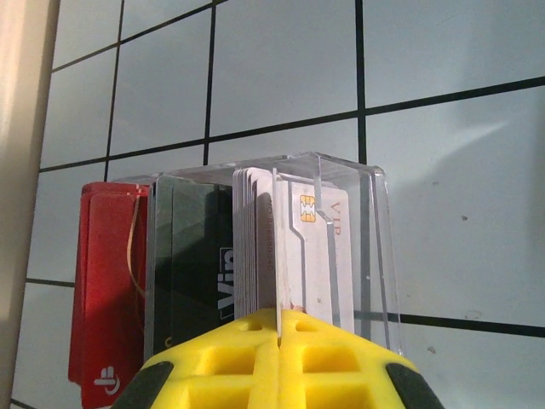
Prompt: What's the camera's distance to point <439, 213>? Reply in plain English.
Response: The depth is 14.8 cm.

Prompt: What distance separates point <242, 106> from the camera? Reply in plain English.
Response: It's roughly 20.9 cm from the lens.

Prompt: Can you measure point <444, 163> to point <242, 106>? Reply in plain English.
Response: ~12.0 cm

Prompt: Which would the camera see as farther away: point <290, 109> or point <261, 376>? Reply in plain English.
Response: That would be point <290, 109>.

